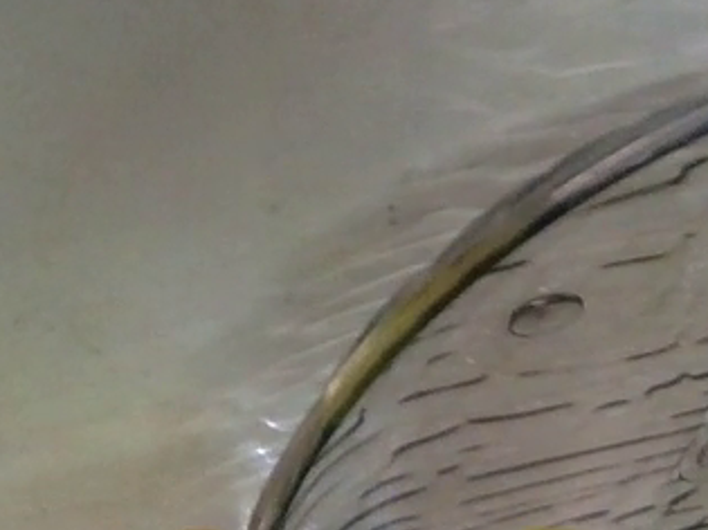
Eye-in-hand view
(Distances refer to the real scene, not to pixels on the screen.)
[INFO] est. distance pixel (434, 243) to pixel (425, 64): 2.0 centimetres
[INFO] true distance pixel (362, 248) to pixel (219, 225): 1.5 centimetres
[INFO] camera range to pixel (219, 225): 8.2 centimetres
